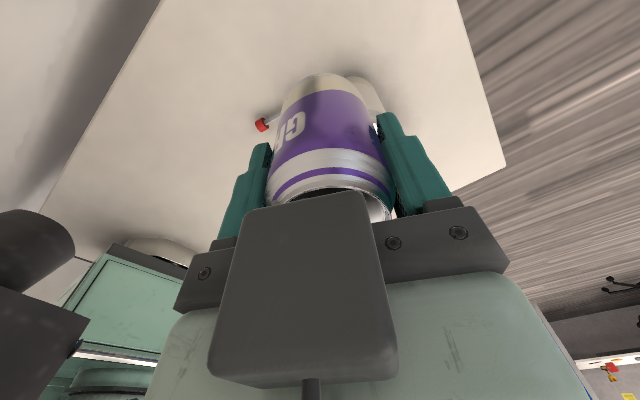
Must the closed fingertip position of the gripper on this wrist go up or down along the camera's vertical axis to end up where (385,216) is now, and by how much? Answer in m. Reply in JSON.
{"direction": "down", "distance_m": 0.042}

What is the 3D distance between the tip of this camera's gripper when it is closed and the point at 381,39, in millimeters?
212

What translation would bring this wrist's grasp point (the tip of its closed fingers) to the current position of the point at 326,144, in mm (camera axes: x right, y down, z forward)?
(-1, 11, -55)

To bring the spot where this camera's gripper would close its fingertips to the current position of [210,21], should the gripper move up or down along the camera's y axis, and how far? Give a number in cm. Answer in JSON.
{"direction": "up", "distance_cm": 16.5}

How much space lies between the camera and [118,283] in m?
0.433

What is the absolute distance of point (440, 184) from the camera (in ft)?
0.297

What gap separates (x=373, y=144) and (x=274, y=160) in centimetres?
4.8

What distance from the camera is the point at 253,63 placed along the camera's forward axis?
294mm

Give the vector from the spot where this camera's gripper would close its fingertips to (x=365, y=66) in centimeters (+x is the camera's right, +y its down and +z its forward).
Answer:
(5.4, -13.5, 14.6)

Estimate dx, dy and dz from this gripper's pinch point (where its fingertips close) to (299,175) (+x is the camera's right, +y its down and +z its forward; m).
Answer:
(-0.012, 0.025, -0.058)

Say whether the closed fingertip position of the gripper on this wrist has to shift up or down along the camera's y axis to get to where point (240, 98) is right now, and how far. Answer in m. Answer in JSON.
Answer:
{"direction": "up", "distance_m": 0.105}

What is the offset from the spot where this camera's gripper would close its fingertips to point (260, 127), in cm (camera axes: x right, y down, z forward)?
(-8.8, -6.9, 18.2)

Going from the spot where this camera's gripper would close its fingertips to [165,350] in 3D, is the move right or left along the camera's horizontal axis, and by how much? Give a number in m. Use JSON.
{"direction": "left", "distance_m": 0.045}

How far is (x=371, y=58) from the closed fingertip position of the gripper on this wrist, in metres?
0.208

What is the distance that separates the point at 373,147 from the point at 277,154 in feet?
0.150

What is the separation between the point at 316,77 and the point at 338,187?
0.337ft

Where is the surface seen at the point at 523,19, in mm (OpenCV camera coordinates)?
(868, -770, 1007)

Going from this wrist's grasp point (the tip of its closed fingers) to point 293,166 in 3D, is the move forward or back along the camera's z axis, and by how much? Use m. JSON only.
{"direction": "back", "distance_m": 0.056}

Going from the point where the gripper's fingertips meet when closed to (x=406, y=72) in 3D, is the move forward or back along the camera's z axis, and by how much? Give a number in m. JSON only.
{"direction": "forward", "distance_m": 0.152}

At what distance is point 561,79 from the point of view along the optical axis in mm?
1187
